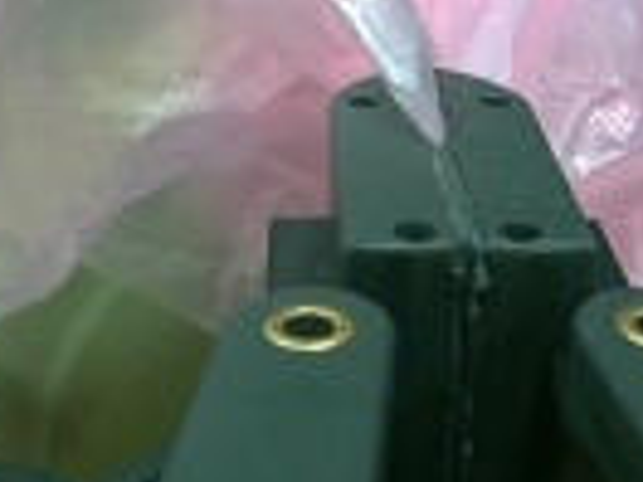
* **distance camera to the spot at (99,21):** 124 mm
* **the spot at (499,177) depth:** 92 mm
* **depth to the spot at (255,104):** 124 mm
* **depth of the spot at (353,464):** 61 mm
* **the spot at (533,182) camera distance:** 91 mm
